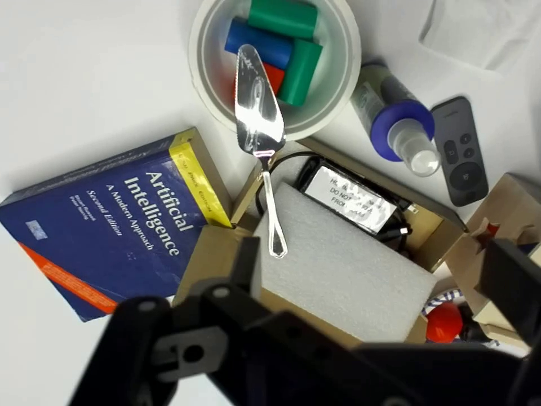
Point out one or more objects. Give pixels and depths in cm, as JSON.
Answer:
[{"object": "spray bottle", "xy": [400, 126], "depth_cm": 30.8}, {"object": "remote", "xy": [460, 151], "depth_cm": 47.3}]

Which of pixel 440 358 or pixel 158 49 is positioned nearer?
pixel 440 358

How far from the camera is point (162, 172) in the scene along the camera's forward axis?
44.6 cm

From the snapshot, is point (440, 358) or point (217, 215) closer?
point (440, 358)

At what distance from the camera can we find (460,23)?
407 mm

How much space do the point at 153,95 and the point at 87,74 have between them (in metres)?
0.068

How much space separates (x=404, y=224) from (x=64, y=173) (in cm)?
40.7

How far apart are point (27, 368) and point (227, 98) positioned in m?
0.578

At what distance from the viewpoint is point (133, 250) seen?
1.642 feet

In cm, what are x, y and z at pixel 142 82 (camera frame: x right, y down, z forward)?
(-13.4, -12.7, 44.3)

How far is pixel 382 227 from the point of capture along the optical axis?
0.495 m

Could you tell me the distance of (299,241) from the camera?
1.554ft

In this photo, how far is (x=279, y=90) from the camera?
41.4cm

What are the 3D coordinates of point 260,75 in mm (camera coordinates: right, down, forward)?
(-9, -114, 372)

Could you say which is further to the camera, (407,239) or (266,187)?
(407,239)

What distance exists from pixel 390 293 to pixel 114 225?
13.23 inches

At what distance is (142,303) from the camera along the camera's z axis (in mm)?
108

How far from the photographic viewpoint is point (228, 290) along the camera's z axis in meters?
0.116
